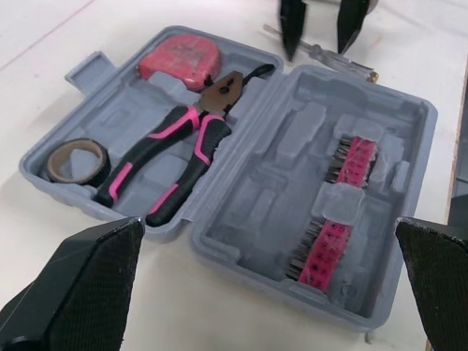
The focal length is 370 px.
Depth estimate for the grey plastic tool case, please.
It's roughly 9.5 in from the lens.
How far into the scene is the tape roll, counting from the camera?
10.1 in from the camera.
Ignore everything else; how wide is the tape roll?
It measures about 1.7 in.
Checking: how far is the tape roll at pixel (x=59, y=157) from the pliers at pixel (x=204, y=117)?
Just about 4.2 in.
